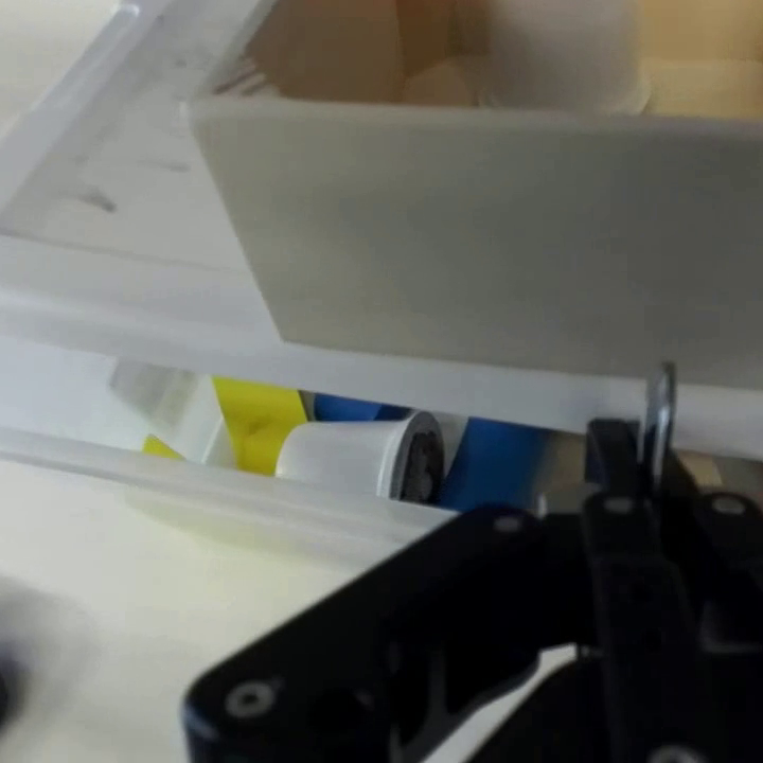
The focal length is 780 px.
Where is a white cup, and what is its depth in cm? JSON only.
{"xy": [562, 40], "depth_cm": 22.1}
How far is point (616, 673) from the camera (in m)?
0.081
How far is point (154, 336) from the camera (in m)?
0.189
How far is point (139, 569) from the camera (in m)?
0.290
